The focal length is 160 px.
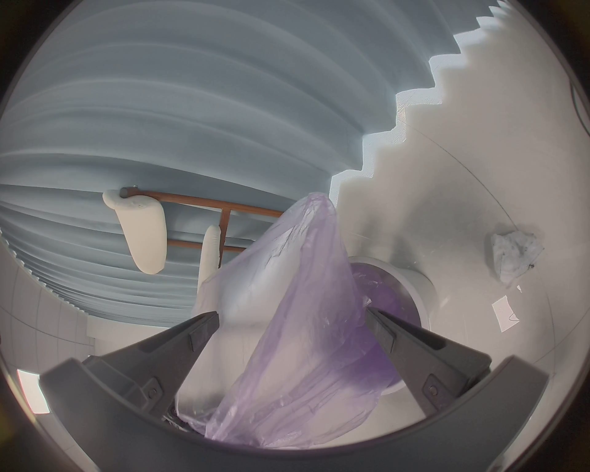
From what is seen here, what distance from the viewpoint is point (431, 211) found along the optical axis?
32.2cm

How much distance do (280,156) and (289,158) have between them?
33mm

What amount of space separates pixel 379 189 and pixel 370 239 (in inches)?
6.31

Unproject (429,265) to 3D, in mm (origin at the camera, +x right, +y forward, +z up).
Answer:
(325, 314, -69)

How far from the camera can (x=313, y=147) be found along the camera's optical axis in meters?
0.419

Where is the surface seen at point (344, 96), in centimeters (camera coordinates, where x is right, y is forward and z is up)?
(12.9, 32.3, 36.7)

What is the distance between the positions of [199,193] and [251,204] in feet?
0.614

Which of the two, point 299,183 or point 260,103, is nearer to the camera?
point 260,103

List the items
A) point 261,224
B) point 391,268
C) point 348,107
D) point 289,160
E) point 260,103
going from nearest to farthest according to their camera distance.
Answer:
point 391,268 → point 260,103 → point 348,107 → point 289,160 → point 261,224

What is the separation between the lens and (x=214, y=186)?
0.498 m

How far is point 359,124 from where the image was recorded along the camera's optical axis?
0.428 meters

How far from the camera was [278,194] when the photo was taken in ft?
1.719

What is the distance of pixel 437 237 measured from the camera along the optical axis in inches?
12.01

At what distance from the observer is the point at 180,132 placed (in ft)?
1.071

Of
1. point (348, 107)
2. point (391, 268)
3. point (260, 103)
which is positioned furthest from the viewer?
point (348, 107)

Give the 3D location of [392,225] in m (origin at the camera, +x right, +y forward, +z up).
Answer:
(0.277, 0.413, 0.034)

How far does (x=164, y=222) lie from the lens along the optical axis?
0.496m

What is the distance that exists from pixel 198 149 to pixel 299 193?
13.84 inches

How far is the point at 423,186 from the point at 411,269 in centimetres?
22.4

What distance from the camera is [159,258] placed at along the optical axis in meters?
0.554

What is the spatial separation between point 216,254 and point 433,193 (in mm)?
575

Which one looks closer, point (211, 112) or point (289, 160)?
point (211, 112)

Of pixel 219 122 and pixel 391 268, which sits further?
pixel 219 122
